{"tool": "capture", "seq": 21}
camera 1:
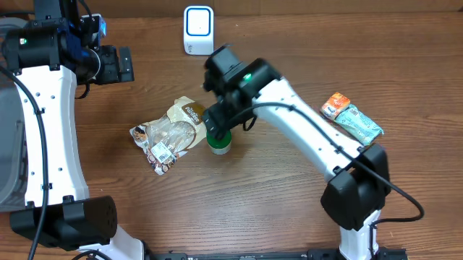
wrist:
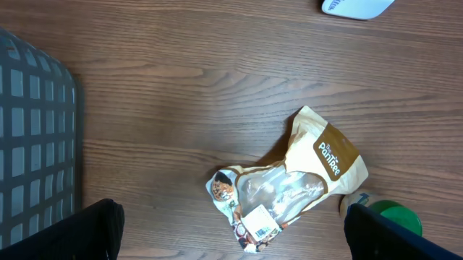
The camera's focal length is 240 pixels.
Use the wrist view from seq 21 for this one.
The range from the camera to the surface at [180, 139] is 0.359 m.
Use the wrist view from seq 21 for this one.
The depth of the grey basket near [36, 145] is 0.233 m.
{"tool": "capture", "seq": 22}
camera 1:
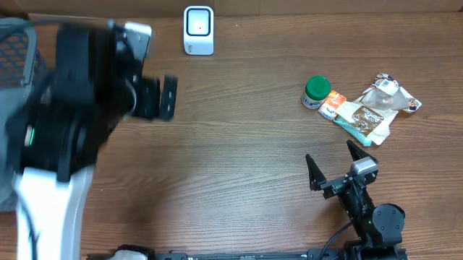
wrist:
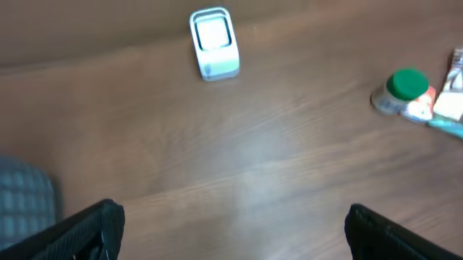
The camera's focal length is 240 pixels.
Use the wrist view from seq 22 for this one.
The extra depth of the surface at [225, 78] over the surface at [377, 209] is 0.102 m.
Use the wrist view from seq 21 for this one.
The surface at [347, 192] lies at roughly 0.358 m from the camera.
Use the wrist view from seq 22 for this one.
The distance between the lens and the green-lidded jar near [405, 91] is 0.443 m.
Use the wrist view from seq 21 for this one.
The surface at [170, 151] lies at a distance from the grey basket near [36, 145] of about 0.163 m.
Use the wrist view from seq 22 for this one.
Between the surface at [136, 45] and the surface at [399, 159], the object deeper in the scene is the surface at [136, 45].
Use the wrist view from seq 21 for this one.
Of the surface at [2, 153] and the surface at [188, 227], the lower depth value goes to the surface at [2, 153].
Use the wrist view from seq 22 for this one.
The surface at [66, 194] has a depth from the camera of 0.469 m.
